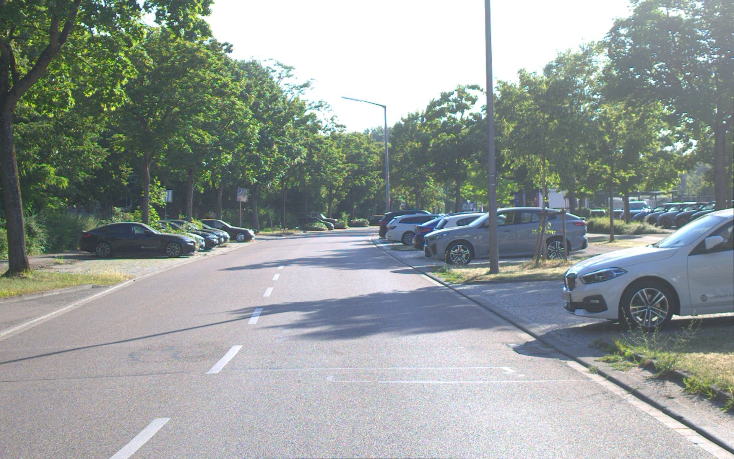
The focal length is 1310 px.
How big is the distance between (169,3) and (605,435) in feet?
78.7

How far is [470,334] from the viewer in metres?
17.6

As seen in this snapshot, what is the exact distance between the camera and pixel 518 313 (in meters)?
20.5

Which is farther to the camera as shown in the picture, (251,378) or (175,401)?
(251,378)

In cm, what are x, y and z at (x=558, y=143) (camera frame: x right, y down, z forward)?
(478, -198, 3224)

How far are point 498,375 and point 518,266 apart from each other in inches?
805

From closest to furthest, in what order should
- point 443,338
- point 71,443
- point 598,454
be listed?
point 598,454, point 71,443, point 443,338

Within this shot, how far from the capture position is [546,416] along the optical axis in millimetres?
10159

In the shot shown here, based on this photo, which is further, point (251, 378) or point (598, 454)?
point (251, 378)

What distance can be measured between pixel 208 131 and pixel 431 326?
134 feet

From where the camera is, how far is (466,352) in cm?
1527

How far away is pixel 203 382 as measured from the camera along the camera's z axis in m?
12.6

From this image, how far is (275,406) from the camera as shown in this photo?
35.8 feet

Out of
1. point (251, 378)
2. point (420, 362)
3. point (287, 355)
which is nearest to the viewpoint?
point (251, 378)

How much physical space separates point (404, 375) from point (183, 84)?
4289 cm

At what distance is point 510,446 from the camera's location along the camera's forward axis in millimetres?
8947

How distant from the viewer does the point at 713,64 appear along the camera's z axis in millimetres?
34369

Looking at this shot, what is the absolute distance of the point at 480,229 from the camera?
36.1 m

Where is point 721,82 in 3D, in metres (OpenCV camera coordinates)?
(10.14, -4.02, 37.18)

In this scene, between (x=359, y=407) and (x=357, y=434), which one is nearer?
(x=357, y=434)

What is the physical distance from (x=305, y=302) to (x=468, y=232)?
13.1 m

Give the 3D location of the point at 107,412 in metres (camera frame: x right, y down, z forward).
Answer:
(-2.14, 1.54, 10.89)

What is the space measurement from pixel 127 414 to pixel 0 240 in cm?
3325
